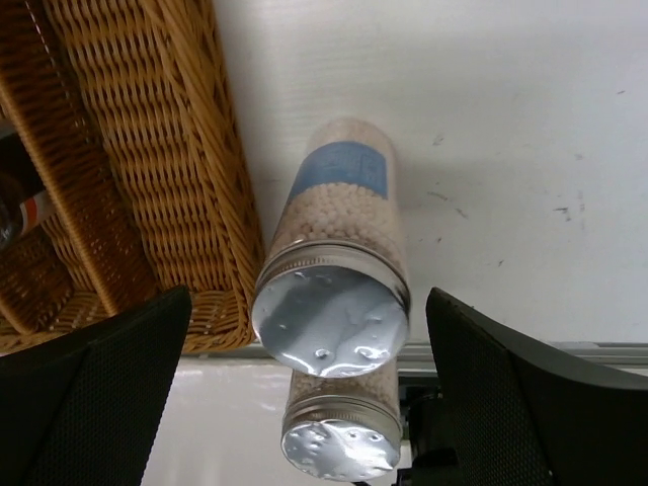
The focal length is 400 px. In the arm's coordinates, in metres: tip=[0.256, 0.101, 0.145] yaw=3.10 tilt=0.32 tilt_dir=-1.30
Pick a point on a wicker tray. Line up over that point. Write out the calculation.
Wicker tray: pixel (136, 152)
Going straight down, the gripper lands at: (307, 293)
Error right in the picture ≈ -0.133 m
Error up in the picture ≈ 0.004 m
Picture right, in the arm's axes = (cos(yaw), sin(yaw)) = (cos(3.10), sin(3.10)) = (-0.999, 0.042)
Picture up, in the arm's axes = (-sin(yaw), cos(yaw)) = (-0.042, -0.999)
Move = error right · picture right + error up · picture up = -0.133 · (-0.999, 0.042) + 0.004 · (-0.042, -0.999) = (0.133, -0.010) m
Goal = tip + move = (0.256, 0.101) + (0.133, -0.010) = (0.389, 0.091) m
Distance to move = √(0.133² + (-0.010)²) = 0.133 m
Lined up to begin with (within 0.02 m)? 0.133 ≥ 0.02, so no
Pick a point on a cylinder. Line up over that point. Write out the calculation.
Cylinder: pixel (340, 435)
Going straight down, the gripper lands at: (307, 293)
Error right in the picture ≈ 0.016 m
Error up in the picture ≈ -0.071 m
Picture right, in the arm's axes = (cos(yaw), sin(yaw)) = (cos(3.10), sin(3.10)) = (-0.999, 0.042)
Picture up, in the arm's axes = (-sin(yaw), cos(yaw)) = (-0.042, -0.999)
Move = error right · picture right + error up · picture up = 0.016 · (-0.999, 0.042) + (-0.071) · (-0.042, -0.999) = (-0.013, 0.072) m
Goal = tip + move = (0.256, 0.101) + (-0.013, 0.072) = (0.243, 0.173) m
Distance to move = √((-0.013)² + 0.072²) = 0.073 m
Lined up to begin with (within 0.02 m)? 0.073 ≥ 0.02, so no
